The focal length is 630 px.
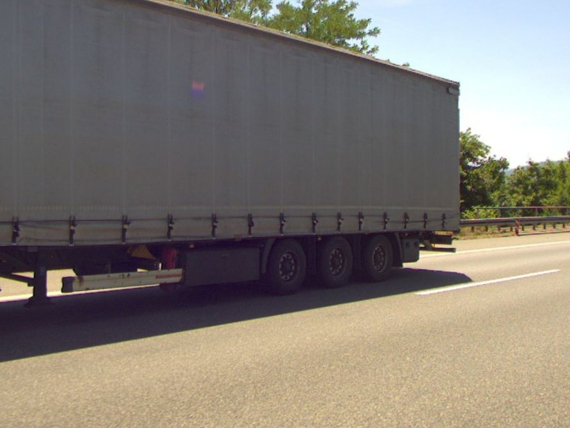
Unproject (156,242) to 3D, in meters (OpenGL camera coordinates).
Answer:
(-1.80, -0.38, -8.77)

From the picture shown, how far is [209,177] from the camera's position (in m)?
8.92

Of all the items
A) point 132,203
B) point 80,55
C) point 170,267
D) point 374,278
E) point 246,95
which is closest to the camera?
point 80,55

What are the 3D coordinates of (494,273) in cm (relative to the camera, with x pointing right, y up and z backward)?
(404, -111, -1332)

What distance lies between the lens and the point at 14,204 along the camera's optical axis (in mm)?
6615

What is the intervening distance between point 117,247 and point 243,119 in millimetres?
2632

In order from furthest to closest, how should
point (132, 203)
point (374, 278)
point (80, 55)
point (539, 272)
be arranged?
1. point (539, 272)
2. point (374, 278)
3. point (132, 203)
4. point (80, 55)

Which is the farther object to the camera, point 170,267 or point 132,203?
point 170,267

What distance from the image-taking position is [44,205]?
690 cm

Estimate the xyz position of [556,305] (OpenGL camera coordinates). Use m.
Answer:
(3.72, -1.22, -9.63)

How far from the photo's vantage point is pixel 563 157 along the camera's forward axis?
6738 centimetres

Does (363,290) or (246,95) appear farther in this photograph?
(363,290)

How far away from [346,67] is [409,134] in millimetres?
2252

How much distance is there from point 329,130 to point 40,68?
17.7 ft

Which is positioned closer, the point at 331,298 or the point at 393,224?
the point at 331,298

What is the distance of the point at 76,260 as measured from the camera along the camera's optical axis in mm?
7677

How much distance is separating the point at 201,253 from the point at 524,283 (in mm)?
6098

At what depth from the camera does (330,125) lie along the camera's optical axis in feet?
36.2

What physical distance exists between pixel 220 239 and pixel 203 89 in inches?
92.1

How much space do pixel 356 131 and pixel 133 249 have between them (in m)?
4.84

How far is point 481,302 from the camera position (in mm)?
9745

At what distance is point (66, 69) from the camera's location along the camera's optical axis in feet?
23.5

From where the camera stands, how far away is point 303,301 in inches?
365
